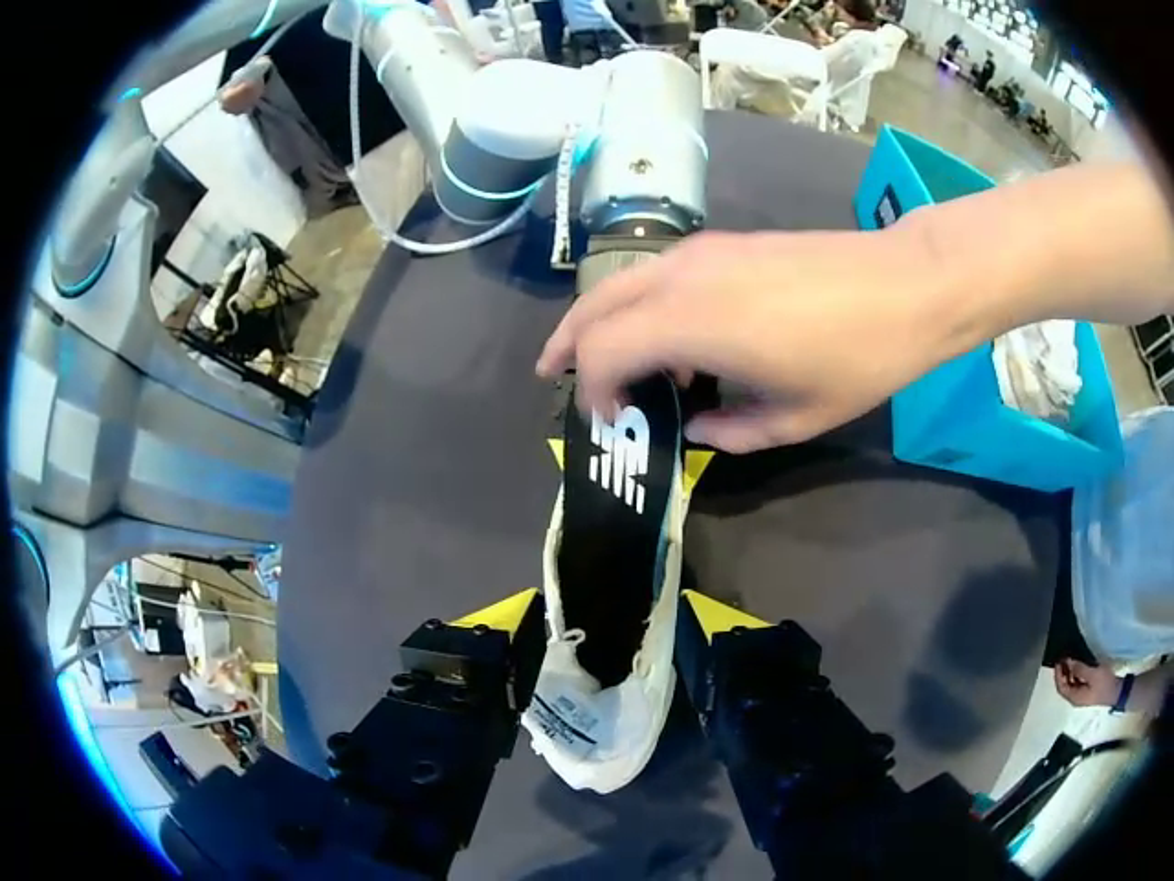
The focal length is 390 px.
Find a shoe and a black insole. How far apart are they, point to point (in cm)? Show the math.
Shoe: at (617, 656), depth ~ 19.5 cm
Black insole: at (617, 487), depth ~ 19.8 cm
Difference in the image plane ~ 9.6 cm
Depth difference = 19.8 - 19.5 = 0.3 cm
Total distance = sqrt(difference in the image plane**2 + depth difference**2) = sqrt(9.6**2 + 0.3**2) = 9.6 cm
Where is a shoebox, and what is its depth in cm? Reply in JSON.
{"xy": [943, 408], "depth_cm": 21.4}
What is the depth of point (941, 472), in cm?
27.5
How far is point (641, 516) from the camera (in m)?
0.196
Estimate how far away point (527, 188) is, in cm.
27.9
